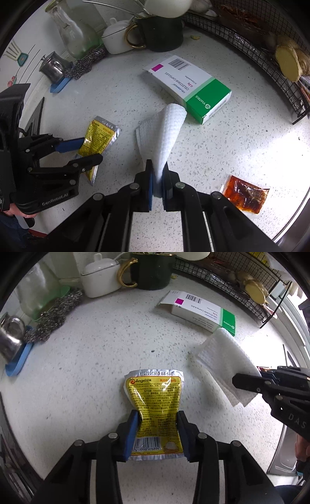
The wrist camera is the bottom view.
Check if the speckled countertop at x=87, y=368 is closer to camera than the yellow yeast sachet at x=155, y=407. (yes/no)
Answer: No
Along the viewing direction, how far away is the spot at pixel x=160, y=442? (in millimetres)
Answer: About 100 mm.
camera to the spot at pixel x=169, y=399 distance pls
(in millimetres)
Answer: That's 108 mm.
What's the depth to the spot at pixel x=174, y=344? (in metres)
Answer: 0.150 m or so.
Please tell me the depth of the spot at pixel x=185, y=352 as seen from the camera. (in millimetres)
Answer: Roughly 148 mm.
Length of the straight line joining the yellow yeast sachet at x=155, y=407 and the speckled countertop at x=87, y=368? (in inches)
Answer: I'd say 3.9 in.
